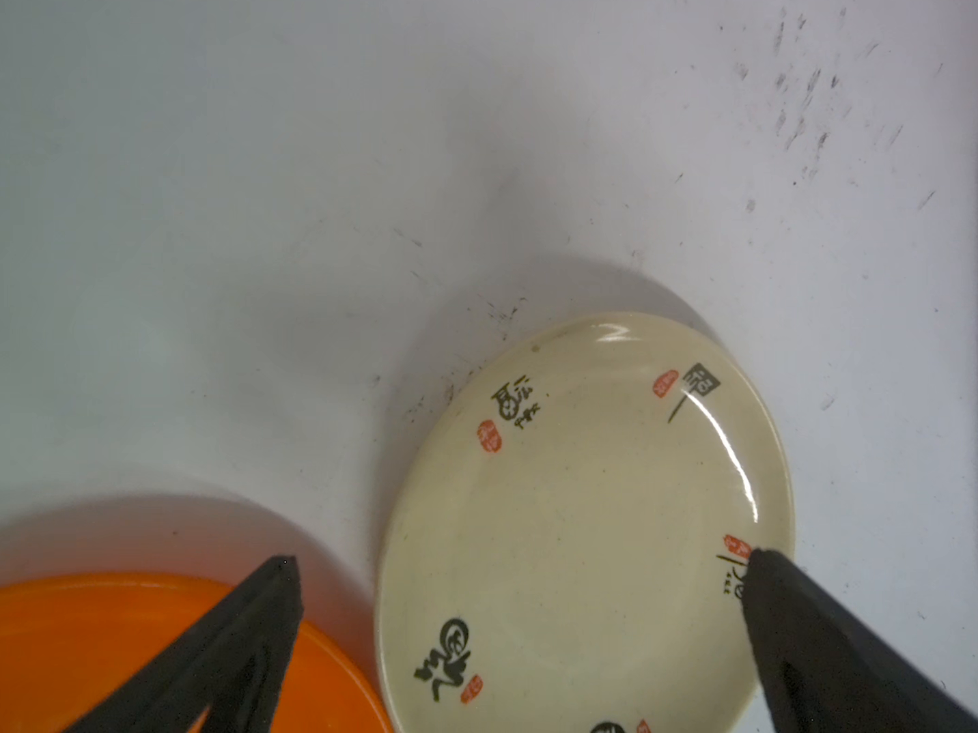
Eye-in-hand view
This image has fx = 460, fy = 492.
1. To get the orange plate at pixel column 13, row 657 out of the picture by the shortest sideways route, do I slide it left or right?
left
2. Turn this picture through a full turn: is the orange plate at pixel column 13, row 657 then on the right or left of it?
left
